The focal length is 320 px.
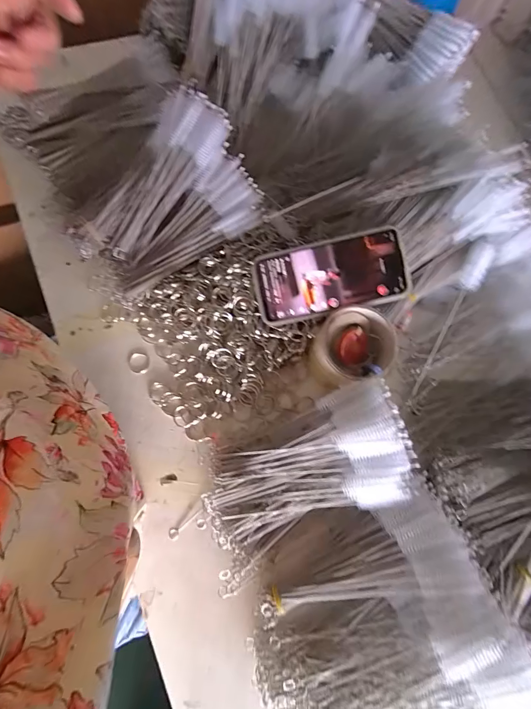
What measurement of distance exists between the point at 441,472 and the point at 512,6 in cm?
76.7

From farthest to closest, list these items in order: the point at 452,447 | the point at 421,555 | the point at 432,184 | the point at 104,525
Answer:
the point at 452,447 → the point at 432,184 → the point at 421,555 → the point at 104,525

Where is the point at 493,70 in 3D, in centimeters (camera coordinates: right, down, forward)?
(42.6, -52.9, 60.4)

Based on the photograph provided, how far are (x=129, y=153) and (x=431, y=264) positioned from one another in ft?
1.361

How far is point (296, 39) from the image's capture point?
436mm

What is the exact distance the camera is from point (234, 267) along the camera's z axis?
0.379 m

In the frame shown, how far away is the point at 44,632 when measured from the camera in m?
0.153

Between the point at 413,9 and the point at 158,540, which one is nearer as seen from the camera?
the point at 158,540

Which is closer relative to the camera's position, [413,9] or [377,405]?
[377,405]

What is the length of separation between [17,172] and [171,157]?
0.247 meters

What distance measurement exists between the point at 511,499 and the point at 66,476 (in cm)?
42.5

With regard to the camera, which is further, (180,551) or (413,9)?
(413,9)

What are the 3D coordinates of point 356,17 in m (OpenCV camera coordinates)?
(0.108, -0.402, 0.386)

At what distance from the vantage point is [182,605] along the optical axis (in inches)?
13.45

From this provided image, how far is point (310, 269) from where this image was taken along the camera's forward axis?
0.361m

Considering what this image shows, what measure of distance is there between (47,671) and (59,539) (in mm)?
56

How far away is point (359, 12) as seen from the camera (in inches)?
15.08

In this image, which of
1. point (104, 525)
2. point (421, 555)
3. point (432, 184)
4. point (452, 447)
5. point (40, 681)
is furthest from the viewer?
point (452, 447)

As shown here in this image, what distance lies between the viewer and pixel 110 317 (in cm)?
39.9

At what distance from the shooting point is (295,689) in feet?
0.980

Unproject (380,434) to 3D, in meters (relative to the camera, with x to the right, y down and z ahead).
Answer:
(0.104, 0.072, 0.292)

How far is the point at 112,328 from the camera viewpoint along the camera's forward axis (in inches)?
15.68

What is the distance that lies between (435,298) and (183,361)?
1.114 ft
